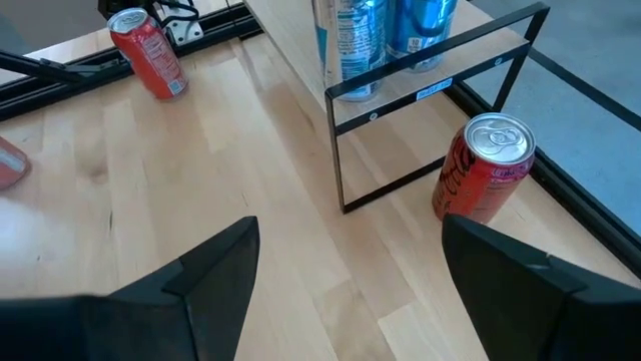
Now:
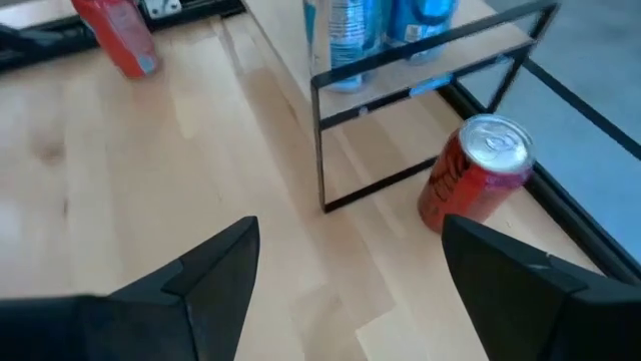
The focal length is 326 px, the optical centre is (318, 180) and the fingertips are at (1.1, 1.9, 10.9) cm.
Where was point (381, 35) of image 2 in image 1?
[386, 48]
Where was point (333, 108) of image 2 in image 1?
[346, 116]
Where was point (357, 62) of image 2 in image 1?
[365, 74]
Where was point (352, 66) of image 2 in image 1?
[361, 78]
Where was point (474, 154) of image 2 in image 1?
[478, 150]
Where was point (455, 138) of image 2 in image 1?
[460, 136]
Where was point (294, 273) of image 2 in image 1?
[318, 270]
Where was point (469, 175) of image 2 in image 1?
[475, 169]
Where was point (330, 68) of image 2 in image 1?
[341, 81]
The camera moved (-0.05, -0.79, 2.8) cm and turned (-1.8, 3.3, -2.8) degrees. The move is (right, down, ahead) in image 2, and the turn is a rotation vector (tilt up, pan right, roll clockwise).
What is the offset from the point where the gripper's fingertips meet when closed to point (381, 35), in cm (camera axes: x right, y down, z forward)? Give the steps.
Match in image 1: (386, 48)
Lens distortion: small
Corrected for the turn = (386, 48) rotated by (1.8, -3.3, 2.8) degrees = (374, 40)
Disparity in x = 374 − 381 = -7 px, too small to triangulate
Depth ≈ 22.1 cm
Right of the camera = (x − centre x) × depth ÷ focal length = (381 − 318) × 22.1 ÷ 326 = 4.3 cm
Down from the camera = (y − centre y) × depth ÷ focal length = (35 − 180) × 22.1 ÷ 326 = -9.8 cm
Offset = (right, down, depth) − fingertips = (4.3, -9.8, 22.1) − (1.1, 1.9, 10.9) = (3.2, -11.7, 11.2) cm
Is that point where the fingertips would close? no
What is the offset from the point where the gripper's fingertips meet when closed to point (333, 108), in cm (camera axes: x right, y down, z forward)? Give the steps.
Match in image 1: (346, 116)
Lens distortion: small
Corrected for the turn = (346, 116) rotated by (1.8, -3.3, 2.8) degrees = (331, 107)
Disparity in x = 331 − 333 = -2 px, too small to triangulate
Depth ≈ 23.0 cm
Right of the camera = (x − centre x) × depth ÷ focal length = (333 − 318) × 23.0 ÷ 326 = 1.1 cm
Down from the camera = (y − centre y) × depth ÷ focal length = (108 − 180) × 23.0 ÷ 326 = -5.1 cm
Offset = (right, down, depth) − fingertips = (1.1, -5.1, 23.0) − (1.1, 1.9, 10.9) = (0.0, -7.0, 12.1) cm
Is that point where the fingertips would close? no
